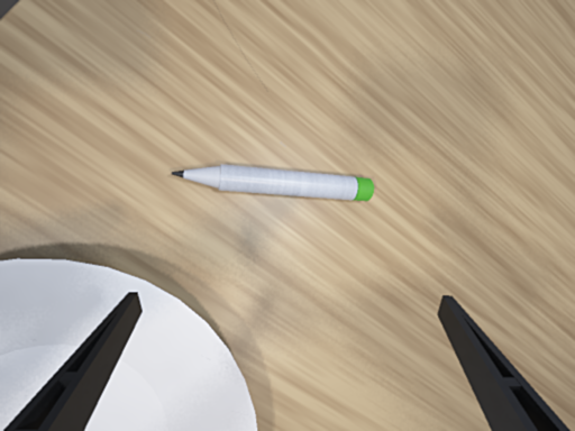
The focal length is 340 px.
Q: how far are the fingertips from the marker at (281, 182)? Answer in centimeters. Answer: roughly 9 cm
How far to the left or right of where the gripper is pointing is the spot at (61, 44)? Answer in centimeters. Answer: left 11 cm
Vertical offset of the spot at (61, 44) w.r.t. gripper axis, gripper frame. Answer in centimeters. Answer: up 6 cm
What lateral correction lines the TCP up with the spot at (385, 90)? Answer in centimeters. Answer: right 6 cm
